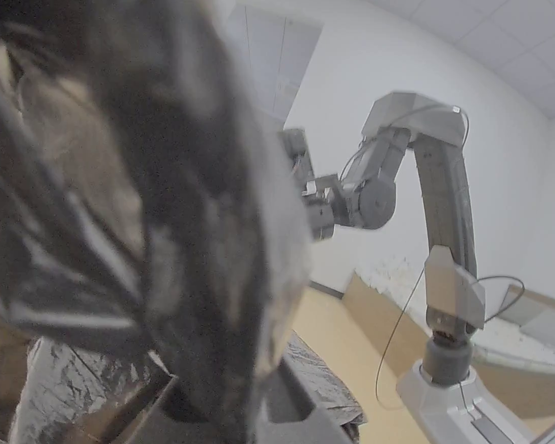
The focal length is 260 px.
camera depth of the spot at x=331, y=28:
7.1 ft
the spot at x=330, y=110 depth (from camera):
7.3 ft
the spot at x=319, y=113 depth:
7.3 ft
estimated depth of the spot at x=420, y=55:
7.3 ft
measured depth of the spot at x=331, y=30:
7.1 ft
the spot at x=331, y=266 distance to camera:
7.9 ft
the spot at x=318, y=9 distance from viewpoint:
7.0 ft
